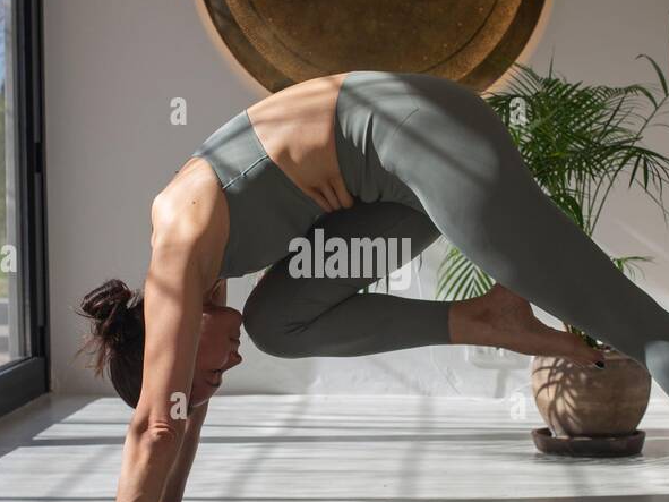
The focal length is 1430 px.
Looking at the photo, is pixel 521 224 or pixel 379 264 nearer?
pixel 521 224

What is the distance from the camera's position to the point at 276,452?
4448 millimetres

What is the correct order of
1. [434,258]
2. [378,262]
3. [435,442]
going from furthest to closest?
[434,258], [435,442], [378,262]

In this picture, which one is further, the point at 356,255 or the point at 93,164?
the point at 93,164

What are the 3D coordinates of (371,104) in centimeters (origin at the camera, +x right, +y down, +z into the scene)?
(7, -27, 265)

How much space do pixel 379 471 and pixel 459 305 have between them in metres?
1.24

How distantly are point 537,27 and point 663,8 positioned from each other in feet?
1.65

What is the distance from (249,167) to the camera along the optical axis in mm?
2656

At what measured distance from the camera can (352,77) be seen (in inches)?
108

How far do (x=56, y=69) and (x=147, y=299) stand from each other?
3394 mm

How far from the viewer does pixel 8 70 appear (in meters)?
5.56

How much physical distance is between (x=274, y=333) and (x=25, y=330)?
292cm

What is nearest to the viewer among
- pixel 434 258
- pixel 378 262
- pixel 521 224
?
pixel 521 224

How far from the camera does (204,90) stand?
574 cm

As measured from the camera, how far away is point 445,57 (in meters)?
5.59

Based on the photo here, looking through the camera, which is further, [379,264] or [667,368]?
[379,264]

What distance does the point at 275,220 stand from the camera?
2.70 m

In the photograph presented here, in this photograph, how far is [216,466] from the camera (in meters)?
4.21

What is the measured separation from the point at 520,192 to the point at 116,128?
3480 millimetres

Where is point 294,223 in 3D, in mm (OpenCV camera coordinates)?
(-75, -51, 2719)

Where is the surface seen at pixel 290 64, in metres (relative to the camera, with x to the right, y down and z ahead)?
(-0.17, -0.73, 5.66)

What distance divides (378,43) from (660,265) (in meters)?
1.40

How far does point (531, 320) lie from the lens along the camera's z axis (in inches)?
121
